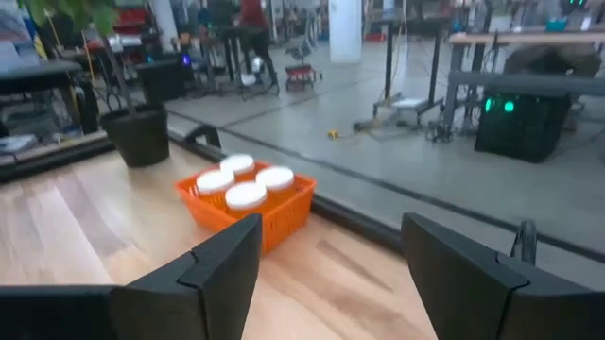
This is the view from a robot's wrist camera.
Input: What's the fingertip-to-target distance if the target is the basket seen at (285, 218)?
Output: 238 mm
Input: How far are the gripper fingertips from the white cap seen at (247, 195)?
Output: 237 mm
